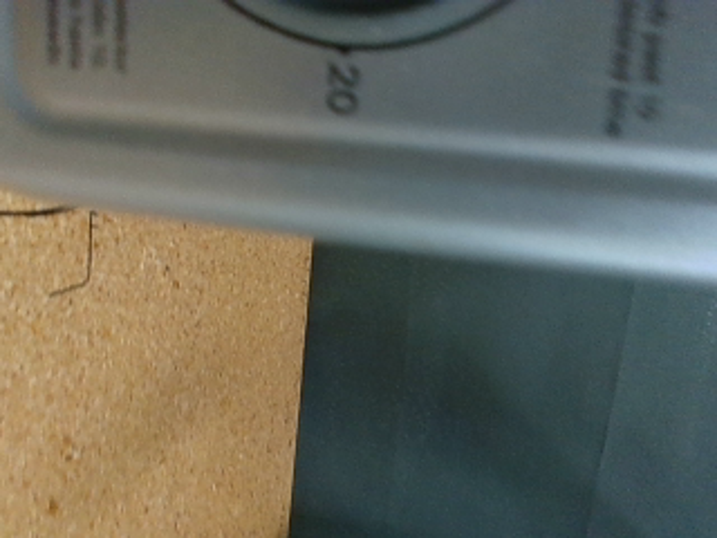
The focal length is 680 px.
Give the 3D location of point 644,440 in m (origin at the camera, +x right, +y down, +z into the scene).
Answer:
(0.163, 0.103, 0.410)

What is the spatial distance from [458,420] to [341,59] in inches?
15.63

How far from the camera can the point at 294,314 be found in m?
0.420

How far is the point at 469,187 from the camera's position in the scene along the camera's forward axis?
61mm

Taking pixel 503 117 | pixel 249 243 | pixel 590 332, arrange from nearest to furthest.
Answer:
pixel 503 117, pixel 249 243, pixel 590 332

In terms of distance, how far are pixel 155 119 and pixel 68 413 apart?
0.181 m

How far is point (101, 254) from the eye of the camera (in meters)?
0.223

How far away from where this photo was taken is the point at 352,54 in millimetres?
61

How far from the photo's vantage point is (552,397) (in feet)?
1.370

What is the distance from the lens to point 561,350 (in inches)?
16.14

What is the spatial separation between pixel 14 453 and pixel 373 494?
0.989 feet

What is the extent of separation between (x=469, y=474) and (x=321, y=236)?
0.407 metres

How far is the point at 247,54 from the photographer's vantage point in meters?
0.062

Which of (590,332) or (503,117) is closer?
(503,117)

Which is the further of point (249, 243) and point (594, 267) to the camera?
point (249, 243)

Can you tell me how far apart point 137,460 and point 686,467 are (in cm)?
31.5

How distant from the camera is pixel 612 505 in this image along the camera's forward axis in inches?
16.75

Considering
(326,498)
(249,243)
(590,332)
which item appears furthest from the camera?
(326,498)

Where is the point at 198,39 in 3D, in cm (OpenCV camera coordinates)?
(-1.6, -2.1, 6.3)

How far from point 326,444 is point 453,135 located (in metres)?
0.423

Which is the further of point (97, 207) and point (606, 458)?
point (606, 458)

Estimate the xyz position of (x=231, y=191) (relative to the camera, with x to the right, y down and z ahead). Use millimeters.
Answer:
(-13, -7, 65)

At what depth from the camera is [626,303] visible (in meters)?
0.395
